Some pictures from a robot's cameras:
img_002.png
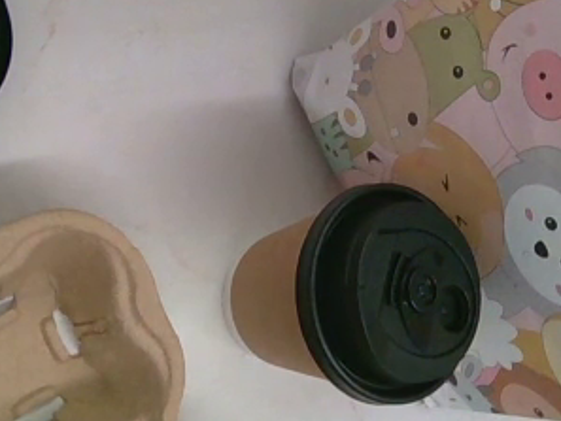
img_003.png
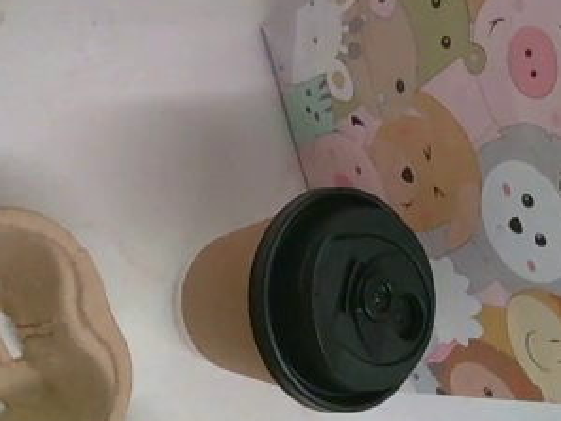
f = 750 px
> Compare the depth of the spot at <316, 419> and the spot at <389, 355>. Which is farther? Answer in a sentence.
The spot at <316, 419> is deeper.
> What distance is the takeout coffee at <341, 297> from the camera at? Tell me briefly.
Somewhere near 27.7 cm.
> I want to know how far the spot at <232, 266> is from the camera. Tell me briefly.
Somewhere near 30.2 cm.
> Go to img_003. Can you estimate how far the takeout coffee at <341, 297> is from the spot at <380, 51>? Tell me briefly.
Estimated: 12.3 cm.
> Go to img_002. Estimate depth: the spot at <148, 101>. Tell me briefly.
Around 35.4 cm.
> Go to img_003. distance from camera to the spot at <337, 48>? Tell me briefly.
About 35.8 cm from the camera.
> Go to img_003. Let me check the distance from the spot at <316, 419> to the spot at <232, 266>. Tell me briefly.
Approximately 13.2 cm.
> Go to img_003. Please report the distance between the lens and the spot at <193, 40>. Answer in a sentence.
It's about 37.7 cm away.
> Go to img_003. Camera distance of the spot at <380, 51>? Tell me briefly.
33.8 cm from the camera.
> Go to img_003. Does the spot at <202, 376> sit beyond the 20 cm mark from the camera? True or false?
True
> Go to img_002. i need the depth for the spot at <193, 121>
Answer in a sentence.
It's about 36.6 cm away.
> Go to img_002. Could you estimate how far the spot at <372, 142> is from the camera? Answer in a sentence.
The depth is 36.3 cm.
